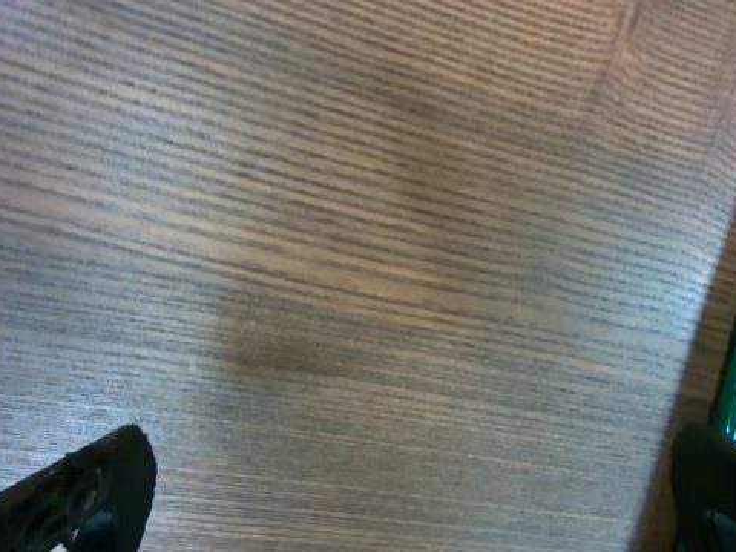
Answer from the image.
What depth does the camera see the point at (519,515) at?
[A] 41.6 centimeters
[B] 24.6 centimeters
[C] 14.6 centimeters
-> [C]
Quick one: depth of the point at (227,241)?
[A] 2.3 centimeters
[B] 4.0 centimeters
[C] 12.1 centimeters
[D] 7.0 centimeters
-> [C]
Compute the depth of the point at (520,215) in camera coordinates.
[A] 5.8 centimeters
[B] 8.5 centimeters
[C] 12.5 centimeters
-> [C]
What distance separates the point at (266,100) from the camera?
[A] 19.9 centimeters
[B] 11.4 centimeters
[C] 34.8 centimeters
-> [B]
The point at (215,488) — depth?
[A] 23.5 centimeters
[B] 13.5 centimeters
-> [B]
